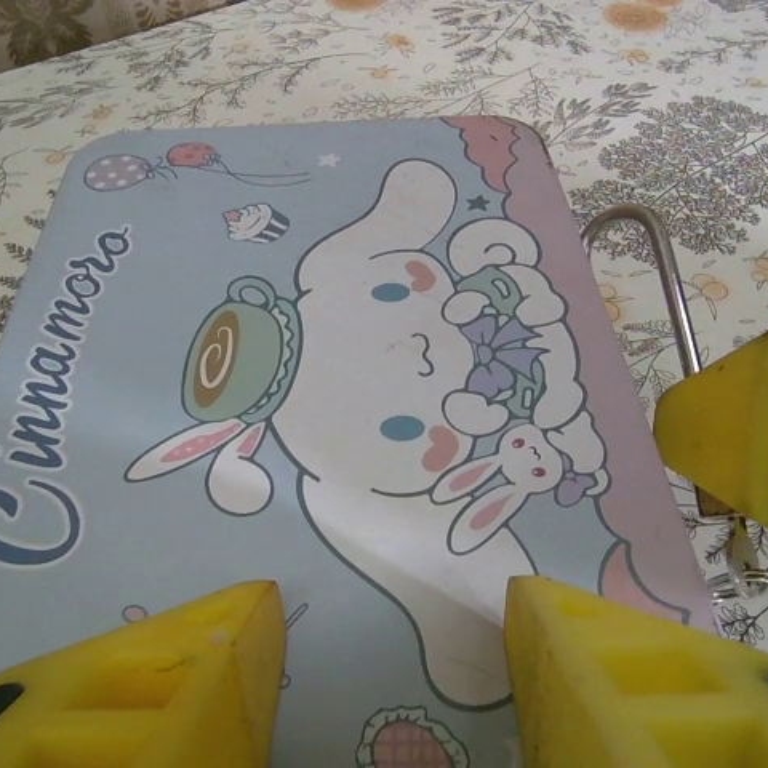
### Looking down the gripper's axis, how far ahead of the tips is the tin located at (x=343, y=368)? Answer in a sentence.
The remaining forward travel before the fingers are even with the tin is 44 mm.

### Could you tell me how far to the left or right the tin is from the fingers? Answer in a sentence.
Centering the tool tip on the tin calls for a sideways translation of 9 mm left.

### how far is the tin off the gripper line vertically in the hand cam
Answer in a sentence.
The end-effector-frame vertical offset from the gripper line to the tin comes out to 20 mm up.

